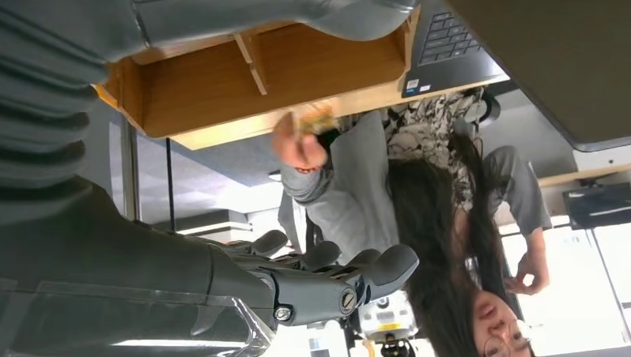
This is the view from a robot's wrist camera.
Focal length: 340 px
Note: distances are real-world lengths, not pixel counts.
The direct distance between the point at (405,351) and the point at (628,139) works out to 6.4 ft.
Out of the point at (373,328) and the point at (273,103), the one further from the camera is the point at (373,328).
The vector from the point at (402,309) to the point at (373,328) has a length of 0.6 ft.
